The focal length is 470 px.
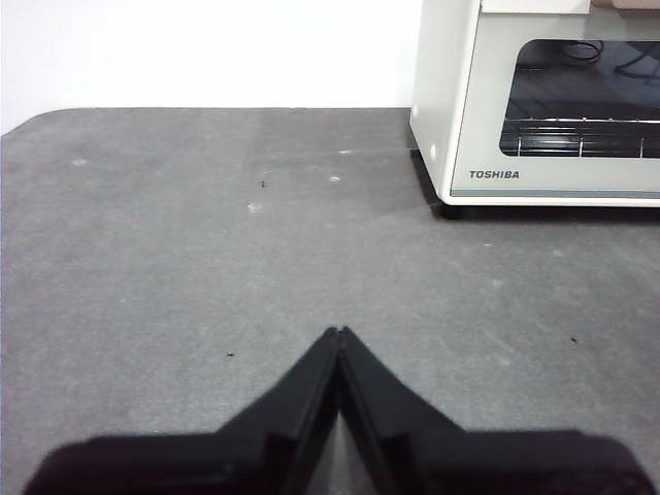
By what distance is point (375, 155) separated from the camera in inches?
21.84

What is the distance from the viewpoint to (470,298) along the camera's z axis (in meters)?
0.334

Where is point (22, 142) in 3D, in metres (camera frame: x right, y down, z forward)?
(-0.379, -0.127, 0.565)

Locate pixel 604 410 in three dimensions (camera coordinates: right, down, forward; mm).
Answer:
(145, 89, 256)

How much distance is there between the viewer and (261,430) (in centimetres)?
7.9

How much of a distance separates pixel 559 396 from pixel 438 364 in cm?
6.7

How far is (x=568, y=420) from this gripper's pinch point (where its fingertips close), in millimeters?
187

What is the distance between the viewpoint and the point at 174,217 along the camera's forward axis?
0.420 m

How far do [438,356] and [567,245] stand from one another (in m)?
0.183

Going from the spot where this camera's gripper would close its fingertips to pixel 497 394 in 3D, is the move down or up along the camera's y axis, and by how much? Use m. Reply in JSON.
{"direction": "down", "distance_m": 0.052}

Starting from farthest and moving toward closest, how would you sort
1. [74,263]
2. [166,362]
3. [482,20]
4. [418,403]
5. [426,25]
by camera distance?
[426,25], [74,263], [482,20], [166,362], [418,403]

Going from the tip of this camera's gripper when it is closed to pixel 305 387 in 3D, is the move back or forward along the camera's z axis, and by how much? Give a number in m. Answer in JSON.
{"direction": "back", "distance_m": 0.029}

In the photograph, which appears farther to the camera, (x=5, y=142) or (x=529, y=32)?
(x=5, y=142)

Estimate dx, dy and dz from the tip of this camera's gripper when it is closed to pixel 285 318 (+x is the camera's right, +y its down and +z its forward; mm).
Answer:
(-36, 17, 189)

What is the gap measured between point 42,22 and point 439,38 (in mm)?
534

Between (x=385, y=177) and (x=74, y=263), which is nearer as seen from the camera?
(x=74, y=263)

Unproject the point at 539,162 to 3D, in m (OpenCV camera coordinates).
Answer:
(0.164, -0.070, 0.381)

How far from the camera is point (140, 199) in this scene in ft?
1.467

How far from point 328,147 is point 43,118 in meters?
0.403

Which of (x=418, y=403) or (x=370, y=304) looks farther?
(x=370, y=304)

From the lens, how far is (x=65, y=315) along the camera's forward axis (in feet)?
1.016

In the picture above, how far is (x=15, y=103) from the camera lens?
67.1 cm

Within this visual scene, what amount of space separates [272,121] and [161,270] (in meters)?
0.355

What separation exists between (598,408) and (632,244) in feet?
0.651

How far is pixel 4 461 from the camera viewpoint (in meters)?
0.222

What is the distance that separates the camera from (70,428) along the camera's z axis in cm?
23.9

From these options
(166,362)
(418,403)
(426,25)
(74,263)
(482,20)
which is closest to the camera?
(418,403)
